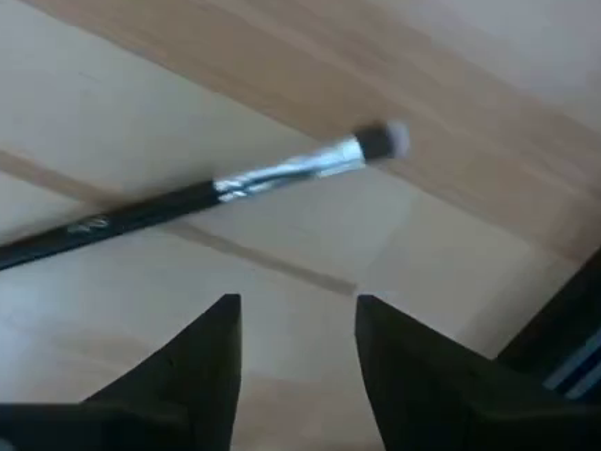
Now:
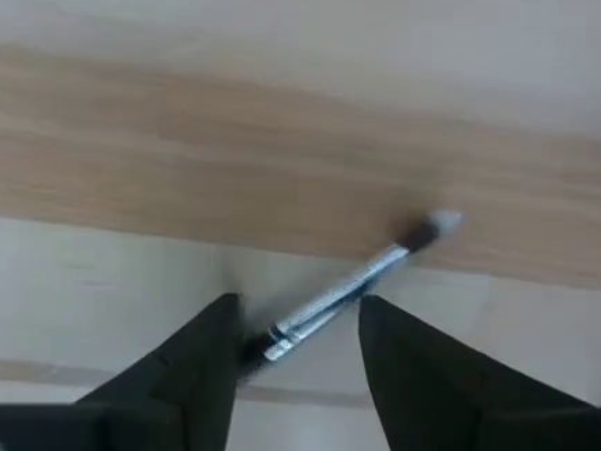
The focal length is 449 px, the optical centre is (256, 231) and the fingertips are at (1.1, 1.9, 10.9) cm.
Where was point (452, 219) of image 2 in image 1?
[407, 141]
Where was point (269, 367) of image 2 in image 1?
[217, 212]
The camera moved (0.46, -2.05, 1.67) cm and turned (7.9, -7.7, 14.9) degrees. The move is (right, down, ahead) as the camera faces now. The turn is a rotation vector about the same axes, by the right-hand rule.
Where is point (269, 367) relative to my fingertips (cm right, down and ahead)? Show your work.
In image 1: (217, 212)
Lens distortion: small
With the camera's turn undone = (217, 212) rotated by (-7.9, 7.7, -14.9) degrees = (281, 276)
Shift in y = 276 - 367 = -91 px
Pixels from centre = 276 - 231 = 45 px
Depth = (focal length · move down - pixels from centre · move ahead) / shift = (449 · (-2.05) - 45 · 1.67) / (-91) = (-920.45 - 75.15) / (-91) = -995.6 / (-91) = 10.9 cm
Right of the camera = (x - centre x) · depth / focal length = (269 - 256) · 10.9 / 449 = 0.3 cm
Down from the camera = (y - centre y) · depth / focal length = (367 - 231) · 10.9 / 449 = 3.3 cm
From the fingertips = (right, down, depth) - fingertips = (0.3, 3.3, 10.9) - (1.1, 1.9, 10.9) = (-0.8, 1.4, 0.0) cm
If I closed now, would that point be between the fingertips? maybe
